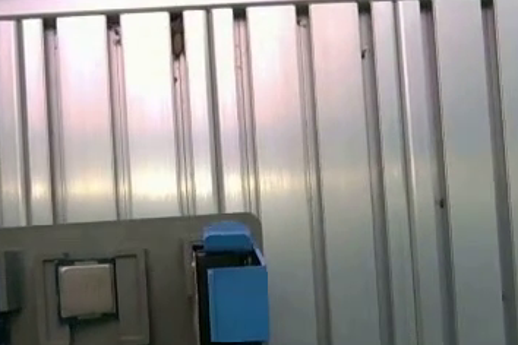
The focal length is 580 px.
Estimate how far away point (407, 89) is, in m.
0.370
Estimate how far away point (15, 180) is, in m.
0.362
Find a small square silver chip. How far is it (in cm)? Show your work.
Position in the image: (85, 284)
Edges: (59, 291), (113, 288)
Size in the image = √((113 - 59)² + (291 - 288)²) = 54 px
Actual size ≈ 3.1 cm
Distance from the camera = focal length × actual size / size in the image = 580 × 3.1 / 54 = 33.3 cm
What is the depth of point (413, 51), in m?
0.371
